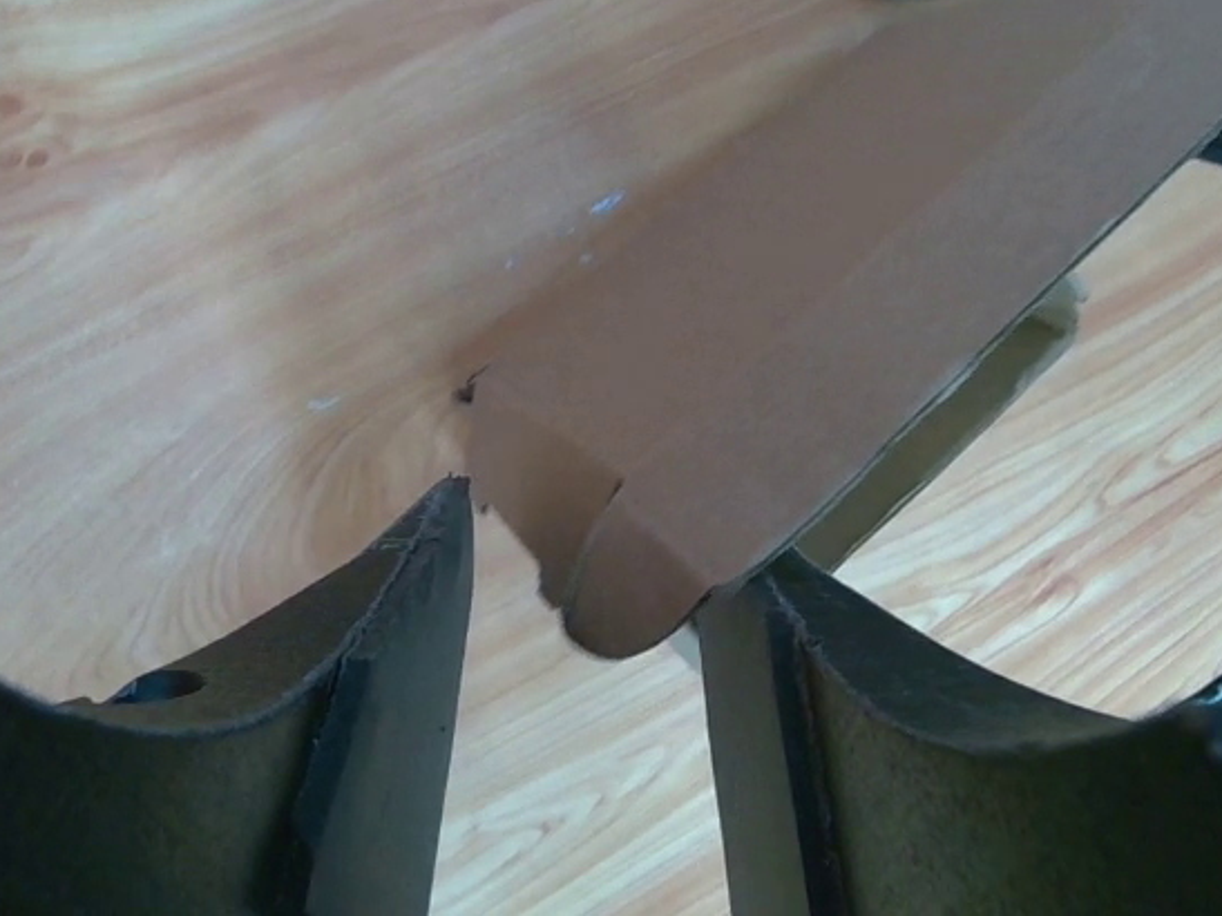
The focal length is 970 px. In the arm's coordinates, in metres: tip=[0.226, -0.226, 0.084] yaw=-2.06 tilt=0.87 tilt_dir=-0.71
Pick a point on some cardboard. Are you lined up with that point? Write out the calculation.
Cardboard: pixel (702, 389)
Going straight down, the gripper lands at: (582, 501)
Offset right in the picture ≈ 0.008 m
Offset up in the picture ≈ 0.018 m
Picture right, in the arm's axes = (cos(yaw), sin(yaw)) = (cos(-2.06), sin(-2.06)) = (-0.470, -0.883)
Picture up, in the arm's axes = (-sin(yaw), cos(yaw)) = (0.883, -0.470)
Move = offset right × picture right + offset up × picture up = 0.008 × (-0.470, -0.883) + 0.018 × (0.883, -0.470) = (0.012, -0.016) m
Goal = tip + move = (0.226, -0.226) + (0.012, -0.016) = (0.238, -0.242) m
Distance to move = √(0.012² + (-0.016)²) = 0.02000 m
Lined up (within 0.02 m)? 0.02000 ≥ 0.02, so no
